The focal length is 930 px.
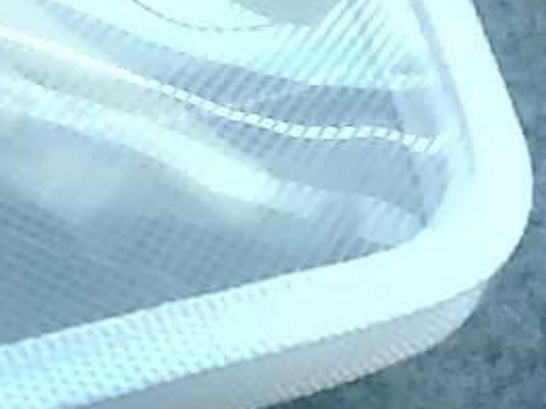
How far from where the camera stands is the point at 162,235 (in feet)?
0.535

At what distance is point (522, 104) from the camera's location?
0.545 feet

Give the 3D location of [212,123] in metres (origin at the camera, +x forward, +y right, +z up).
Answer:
(0.170, -0.010, 0.014)

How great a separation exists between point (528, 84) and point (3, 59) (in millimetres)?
93

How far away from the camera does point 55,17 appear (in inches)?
7.18

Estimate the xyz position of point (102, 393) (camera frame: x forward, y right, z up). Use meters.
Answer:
(0.116, -0.020, -0.023)

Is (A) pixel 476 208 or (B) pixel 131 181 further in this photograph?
(B) pixel 131 181

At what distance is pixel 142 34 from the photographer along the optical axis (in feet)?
0.587

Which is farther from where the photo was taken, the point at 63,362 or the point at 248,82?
the point at 248,82

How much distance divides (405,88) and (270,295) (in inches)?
2.41

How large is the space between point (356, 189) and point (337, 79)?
0.022m

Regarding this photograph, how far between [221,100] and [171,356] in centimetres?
6.6

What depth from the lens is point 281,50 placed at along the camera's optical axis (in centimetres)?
17.5

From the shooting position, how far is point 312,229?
16.1 centimetres

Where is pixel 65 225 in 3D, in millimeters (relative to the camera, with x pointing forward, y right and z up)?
(166, -34, -4)

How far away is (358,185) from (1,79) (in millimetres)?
65

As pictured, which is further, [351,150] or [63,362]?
[351,150]

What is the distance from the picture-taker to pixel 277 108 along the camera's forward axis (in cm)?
17.0

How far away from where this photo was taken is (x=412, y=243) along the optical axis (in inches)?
5.04

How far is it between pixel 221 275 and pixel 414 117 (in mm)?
43

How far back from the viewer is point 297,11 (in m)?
0.178
